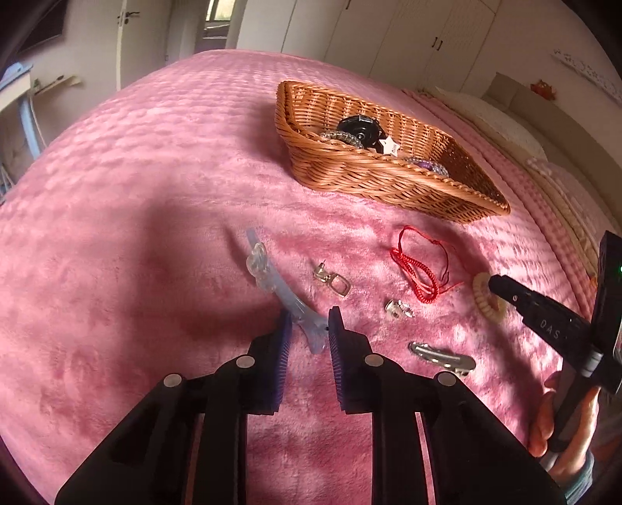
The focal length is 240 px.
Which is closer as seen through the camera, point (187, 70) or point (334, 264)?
point (334, 264)

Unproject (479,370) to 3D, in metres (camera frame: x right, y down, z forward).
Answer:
(0.134, 0.090, 0.139)

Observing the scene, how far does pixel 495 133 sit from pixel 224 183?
3.951 feet

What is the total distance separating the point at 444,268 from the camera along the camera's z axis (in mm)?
196

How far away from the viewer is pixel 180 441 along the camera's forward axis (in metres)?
0.043

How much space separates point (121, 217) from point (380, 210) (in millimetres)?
222

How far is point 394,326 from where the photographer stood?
5.75 inches

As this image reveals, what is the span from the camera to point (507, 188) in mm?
526

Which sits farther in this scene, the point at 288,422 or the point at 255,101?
the point at 255,101

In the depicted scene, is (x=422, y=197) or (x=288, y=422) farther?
(x=422, y=197)

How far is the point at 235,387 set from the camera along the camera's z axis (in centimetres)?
6.3

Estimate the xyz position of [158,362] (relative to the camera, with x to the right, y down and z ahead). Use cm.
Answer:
(-7.6, 5.2, 9.3)

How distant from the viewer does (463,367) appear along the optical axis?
5.05 inches

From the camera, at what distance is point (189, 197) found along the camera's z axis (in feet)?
0.531

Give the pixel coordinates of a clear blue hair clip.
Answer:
(280, 288)

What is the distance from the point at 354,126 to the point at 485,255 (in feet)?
0.712

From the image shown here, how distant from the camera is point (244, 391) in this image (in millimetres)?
65

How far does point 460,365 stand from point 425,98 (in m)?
1.537
